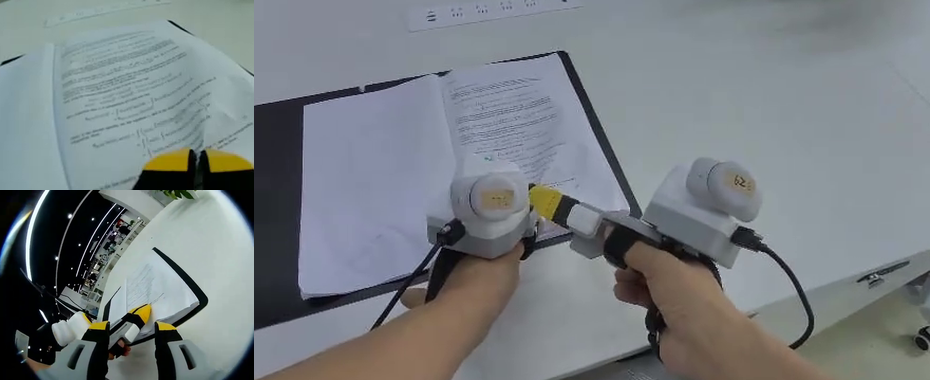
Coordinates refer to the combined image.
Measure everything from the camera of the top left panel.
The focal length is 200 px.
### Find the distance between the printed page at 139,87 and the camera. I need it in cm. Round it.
17 cm

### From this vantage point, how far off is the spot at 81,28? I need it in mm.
335 mm

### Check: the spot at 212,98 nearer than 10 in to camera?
yes

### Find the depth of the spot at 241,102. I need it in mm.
141 mm

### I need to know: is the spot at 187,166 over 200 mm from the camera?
no

